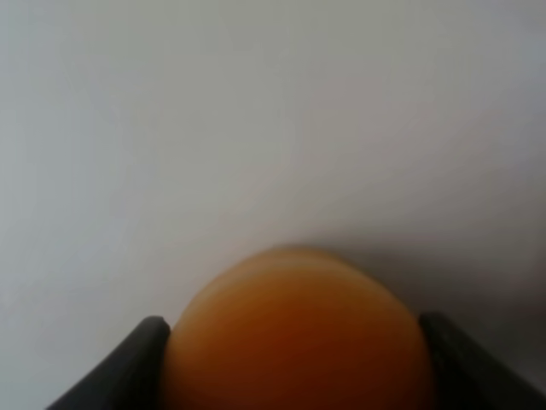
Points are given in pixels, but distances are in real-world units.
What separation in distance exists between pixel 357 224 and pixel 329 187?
1.2cm

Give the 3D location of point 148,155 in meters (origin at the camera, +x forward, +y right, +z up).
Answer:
(0.122, -0.029, 0.011)

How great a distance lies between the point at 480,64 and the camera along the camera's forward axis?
4.71 inches

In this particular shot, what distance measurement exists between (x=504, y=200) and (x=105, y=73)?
0.098m

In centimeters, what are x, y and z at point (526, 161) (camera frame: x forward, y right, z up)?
(12.4, 6.0, 1.0)

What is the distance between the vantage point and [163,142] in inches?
4.79

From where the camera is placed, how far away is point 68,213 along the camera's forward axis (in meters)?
0.125

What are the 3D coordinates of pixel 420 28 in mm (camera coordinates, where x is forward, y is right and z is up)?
(118, 33, 39)

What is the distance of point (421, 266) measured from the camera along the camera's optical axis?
130mm

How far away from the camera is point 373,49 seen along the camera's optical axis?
11.9 cm

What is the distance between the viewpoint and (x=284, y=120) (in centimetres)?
12.1

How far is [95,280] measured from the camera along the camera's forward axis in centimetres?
12.8

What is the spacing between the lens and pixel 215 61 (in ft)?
0.389

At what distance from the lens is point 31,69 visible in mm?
118

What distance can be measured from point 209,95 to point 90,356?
2.85 inches

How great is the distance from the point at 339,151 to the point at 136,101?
49 millimetres

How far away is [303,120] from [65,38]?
0.185ft
